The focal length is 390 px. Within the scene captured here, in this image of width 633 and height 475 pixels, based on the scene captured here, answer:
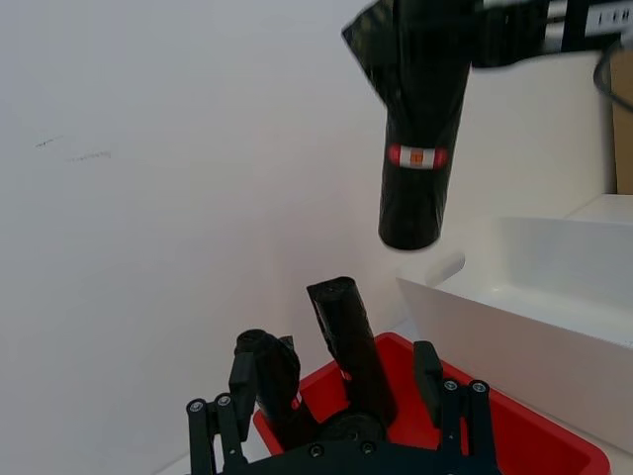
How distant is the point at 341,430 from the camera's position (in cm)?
36.7

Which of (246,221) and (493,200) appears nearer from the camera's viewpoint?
(246,221)

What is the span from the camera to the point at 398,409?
1.377 ft

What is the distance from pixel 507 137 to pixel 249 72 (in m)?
0.45

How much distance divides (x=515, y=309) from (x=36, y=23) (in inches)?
25.00

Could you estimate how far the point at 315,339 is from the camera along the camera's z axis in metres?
0.53

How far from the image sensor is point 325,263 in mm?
518

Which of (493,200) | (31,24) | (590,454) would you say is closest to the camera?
(590,454)

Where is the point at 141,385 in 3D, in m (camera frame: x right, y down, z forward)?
(-0.194, 0.169, 0.426)

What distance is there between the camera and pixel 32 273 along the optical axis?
37.1cm

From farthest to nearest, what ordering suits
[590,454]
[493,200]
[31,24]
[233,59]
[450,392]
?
[493,200] → [233,59] → [31,24] → [590,454] → [450,392]

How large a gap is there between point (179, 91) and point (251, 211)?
15.2 cm

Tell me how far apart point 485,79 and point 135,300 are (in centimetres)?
58.6

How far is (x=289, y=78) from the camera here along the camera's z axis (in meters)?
0.47

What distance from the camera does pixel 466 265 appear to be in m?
0.56

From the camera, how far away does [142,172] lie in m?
0.41

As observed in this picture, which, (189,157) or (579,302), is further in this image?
(579,302)

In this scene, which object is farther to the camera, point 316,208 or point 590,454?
point 316,208

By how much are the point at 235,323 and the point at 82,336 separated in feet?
0.53

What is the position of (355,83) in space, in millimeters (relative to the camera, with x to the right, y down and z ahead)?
(48, -192, 505)

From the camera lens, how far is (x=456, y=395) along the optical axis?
15.2 cm

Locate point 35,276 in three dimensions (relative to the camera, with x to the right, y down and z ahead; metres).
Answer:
(-0.273, 0.043, 0.372)

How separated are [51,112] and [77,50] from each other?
6.4cm
